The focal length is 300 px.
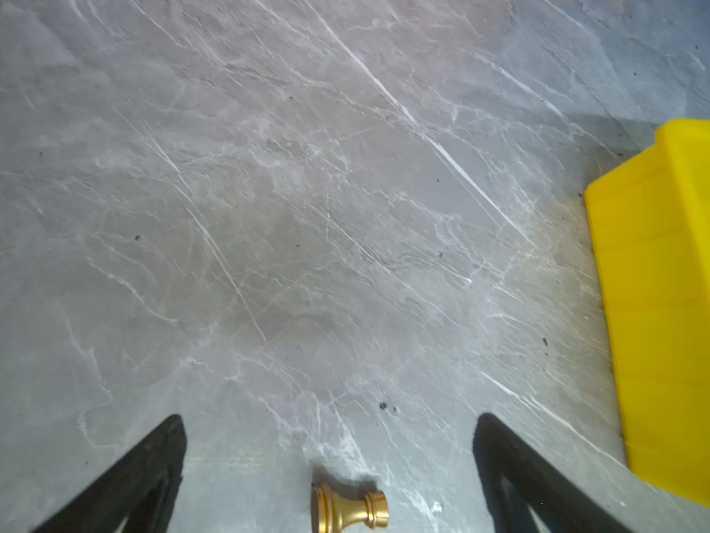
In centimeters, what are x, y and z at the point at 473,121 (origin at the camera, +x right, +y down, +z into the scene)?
(11.4, -13.2, 29.7)

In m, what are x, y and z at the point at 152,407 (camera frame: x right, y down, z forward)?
(-0.139, 0.090, 0.196)

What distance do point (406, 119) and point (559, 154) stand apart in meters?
0.152

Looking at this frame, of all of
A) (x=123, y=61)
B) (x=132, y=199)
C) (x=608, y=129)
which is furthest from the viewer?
(x=608, y=129)

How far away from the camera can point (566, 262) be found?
27.1 centimetres

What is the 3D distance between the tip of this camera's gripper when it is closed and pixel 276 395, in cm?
13.0

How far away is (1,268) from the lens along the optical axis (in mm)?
201

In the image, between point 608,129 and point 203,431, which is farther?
point 608,129

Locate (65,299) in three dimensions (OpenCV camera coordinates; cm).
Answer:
(-21.2, 2.2, 20.3)

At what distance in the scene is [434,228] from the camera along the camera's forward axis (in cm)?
26.1

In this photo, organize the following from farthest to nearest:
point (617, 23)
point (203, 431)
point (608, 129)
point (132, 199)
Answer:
point (617, 23), point (608, 129), point (132, 199), point (203, 431)

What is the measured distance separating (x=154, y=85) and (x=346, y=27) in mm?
195

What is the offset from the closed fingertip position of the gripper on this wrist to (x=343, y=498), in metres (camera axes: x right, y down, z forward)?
(0.000, 0.086, 0.095)

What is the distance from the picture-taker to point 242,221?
0.237 meters

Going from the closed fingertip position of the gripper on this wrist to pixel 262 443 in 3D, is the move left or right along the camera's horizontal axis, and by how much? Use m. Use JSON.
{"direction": "left", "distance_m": 0.056}

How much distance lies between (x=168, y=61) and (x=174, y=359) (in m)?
0.252

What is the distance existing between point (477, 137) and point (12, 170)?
0.400 m

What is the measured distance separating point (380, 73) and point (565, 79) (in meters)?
0.198

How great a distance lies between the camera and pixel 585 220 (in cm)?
28.5

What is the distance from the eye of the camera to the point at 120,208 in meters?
0.225

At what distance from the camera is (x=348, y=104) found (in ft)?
0.921

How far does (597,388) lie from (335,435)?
0.206 metres

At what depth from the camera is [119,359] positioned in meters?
0.200

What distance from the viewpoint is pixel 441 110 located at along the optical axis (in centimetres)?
29.4

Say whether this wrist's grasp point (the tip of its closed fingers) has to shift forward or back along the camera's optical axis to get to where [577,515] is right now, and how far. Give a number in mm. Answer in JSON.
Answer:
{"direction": "back", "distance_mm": 31}

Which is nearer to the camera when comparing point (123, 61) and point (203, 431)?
point (203, 431)
